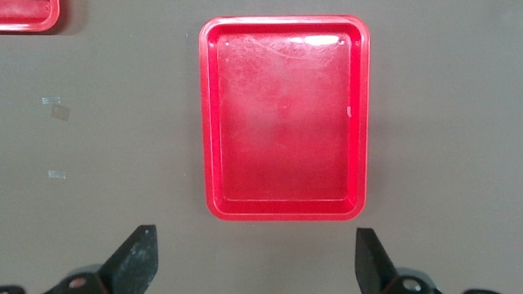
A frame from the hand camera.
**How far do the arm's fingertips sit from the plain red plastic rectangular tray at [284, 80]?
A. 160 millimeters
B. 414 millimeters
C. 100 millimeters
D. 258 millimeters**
B.

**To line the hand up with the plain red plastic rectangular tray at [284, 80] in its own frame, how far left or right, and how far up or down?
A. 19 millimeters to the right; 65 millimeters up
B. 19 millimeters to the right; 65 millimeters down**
A.

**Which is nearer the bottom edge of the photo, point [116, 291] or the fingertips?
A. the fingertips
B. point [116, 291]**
B.

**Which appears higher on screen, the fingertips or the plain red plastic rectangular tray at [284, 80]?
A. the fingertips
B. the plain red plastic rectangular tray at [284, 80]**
B.

